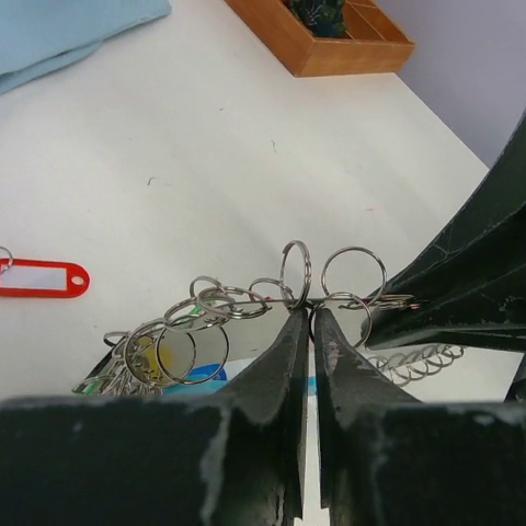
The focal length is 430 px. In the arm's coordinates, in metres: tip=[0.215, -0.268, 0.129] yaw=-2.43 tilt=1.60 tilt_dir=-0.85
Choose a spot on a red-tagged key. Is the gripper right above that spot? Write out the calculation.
Red-tagged key: at (32, 277)
Spot straight below the gripper: (311, 317)
Offset right in the picture ~ -0.108 m
Offset up in the picture ~ 0.059 m
Picture right, in the arm's axes = (cos(yaw), sin(yaw)) = (cos(-2.43), sin(-2.43)) = (-0.757, -0.653)
Picture up, in the arm's axes = (-sin(yaw), cos(yaw)) = (0.653, -0.757)
Move = offset right * picture right + offset up * picture up = -0.108 * (-0.757, -0.653) + 0.059 * (0.653, -0.757) = (0.120, 0.026) m
Target = tip + move = (0.215, -0.268) + (0.120, 0.026) = (0.335, -0.242) m
Distance to move = sqrt(0.120**2 + 0.026**2) = 0.123 m
Lined up (within 0.02 m)? 0.123 >= 0.02, so no
